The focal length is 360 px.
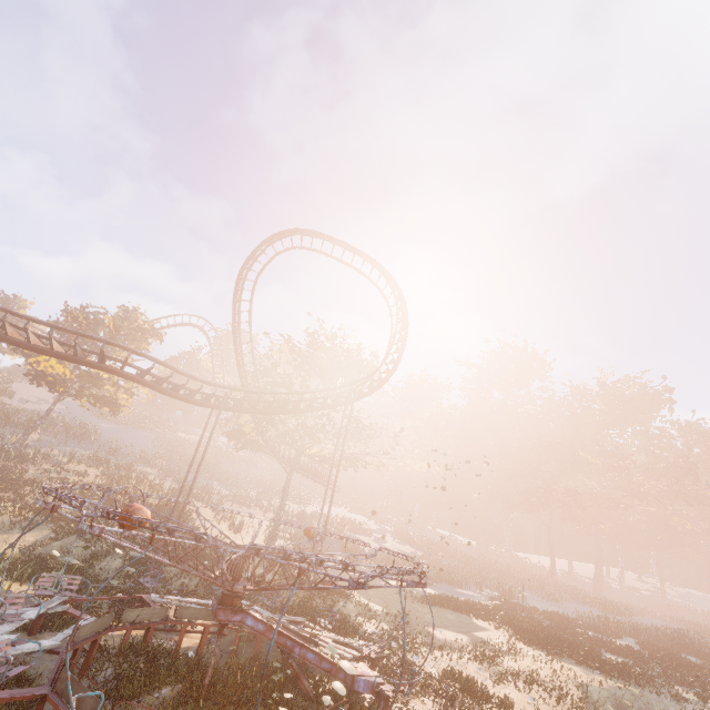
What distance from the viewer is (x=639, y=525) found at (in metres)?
74.4

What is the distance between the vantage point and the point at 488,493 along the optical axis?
2454 inches

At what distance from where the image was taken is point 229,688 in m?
8.90

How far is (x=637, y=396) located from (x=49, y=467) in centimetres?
8644

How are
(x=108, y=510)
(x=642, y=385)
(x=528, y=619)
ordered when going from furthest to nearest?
(x=642, y=385)
(x=528, y=619)
(x=108, y=510)

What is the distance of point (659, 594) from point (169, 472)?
320 feet

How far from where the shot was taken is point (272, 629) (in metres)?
9.48

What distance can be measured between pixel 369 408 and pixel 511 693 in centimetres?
5415

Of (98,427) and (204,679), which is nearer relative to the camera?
(204,679)

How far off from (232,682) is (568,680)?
13.7m

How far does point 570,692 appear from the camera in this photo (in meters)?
13.5

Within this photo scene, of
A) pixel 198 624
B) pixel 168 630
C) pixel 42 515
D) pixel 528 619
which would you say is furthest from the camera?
pixel 528 619

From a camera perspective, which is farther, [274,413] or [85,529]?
[274,413]

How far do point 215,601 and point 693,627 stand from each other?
62.1 metres

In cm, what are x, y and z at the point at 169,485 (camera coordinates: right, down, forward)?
(-1855, 1301, 3544)

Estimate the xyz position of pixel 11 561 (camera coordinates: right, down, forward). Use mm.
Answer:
(-15596, 9398, 16125)

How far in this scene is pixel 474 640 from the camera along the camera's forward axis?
1839cm

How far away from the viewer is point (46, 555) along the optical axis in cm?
1762

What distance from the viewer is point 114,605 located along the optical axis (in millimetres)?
13656

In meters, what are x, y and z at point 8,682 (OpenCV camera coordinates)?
(-7.93, 7.50, 8.12)

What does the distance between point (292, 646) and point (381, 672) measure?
5.42 meters

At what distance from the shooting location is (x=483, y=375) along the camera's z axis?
72312mm
